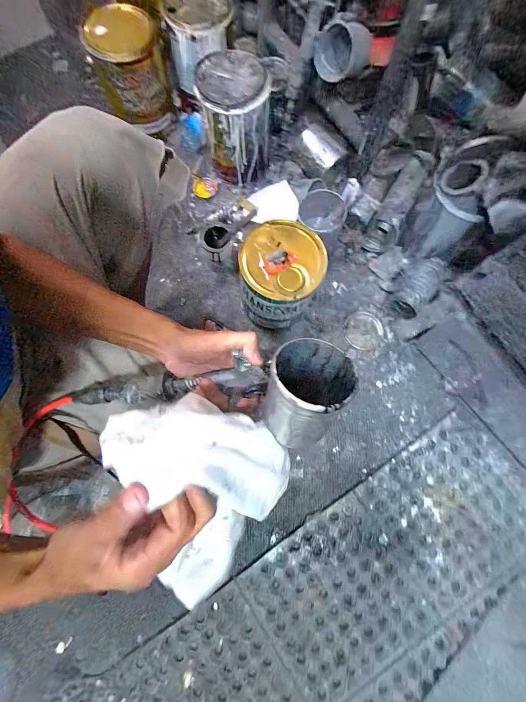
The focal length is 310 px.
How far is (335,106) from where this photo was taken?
736 millimetres

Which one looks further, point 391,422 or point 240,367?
point 391,422

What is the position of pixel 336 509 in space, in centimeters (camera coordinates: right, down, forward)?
(15.8, 33.9, 66.5)

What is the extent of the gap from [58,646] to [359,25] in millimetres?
1357

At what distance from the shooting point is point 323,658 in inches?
23.90

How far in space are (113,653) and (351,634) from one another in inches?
18.64

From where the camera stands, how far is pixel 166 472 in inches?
9.02

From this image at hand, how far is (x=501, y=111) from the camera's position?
0.569 meters

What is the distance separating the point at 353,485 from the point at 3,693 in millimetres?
787

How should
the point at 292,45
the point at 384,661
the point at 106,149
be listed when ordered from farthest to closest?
the point at 292,45
the point at 384,661
the point at 106,149

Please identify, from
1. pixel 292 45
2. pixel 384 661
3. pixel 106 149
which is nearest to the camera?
pixel 106 149

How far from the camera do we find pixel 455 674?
1.943 feet

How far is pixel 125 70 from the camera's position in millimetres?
699

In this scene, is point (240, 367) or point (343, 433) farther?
point (343, 433)

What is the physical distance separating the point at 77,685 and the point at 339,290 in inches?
39.05

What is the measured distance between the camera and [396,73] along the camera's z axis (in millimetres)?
650

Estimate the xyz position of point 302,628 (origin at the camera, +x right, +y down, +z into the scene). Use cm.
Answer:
(7.8, 55.3, 62.2)

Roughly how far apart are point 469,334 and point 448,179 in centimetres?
33.2

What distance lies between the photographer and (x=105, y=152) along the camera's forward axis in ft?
1.116

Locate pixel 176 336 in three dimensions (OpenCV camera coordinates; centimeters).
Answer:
(-9.8, -1.6, 35.4)

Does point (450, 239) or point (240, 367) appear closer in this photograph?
point (240, 367)

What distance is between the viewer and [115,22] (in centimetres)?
69.3

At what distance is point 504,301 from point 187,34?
36.10 inches
